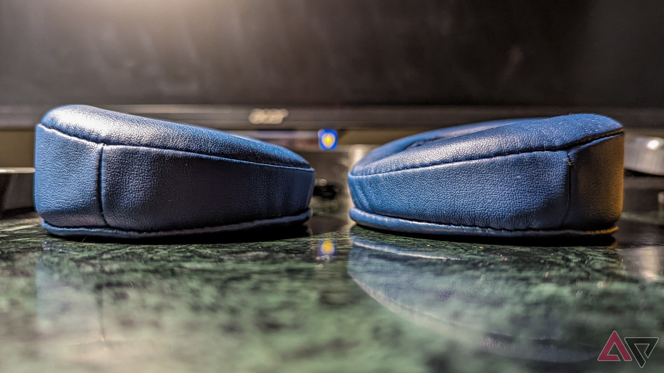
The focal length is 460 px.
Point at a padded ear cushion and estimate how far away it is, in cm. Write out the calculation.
Pixel: (160, 177)
Endpoints: (36, 167), (311, 189)
Size in the image = √((311 - 36)² + (189 - 167)²) = 276 px
True size ≈ 8.5 cm
Depth = focal length · true size / size in the image = 460 · 8.5 / 276 = 14.2 cm
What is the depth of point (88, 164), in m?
0.135
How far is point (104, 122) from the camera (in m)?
0.137
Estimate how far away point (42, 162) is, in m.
0.144
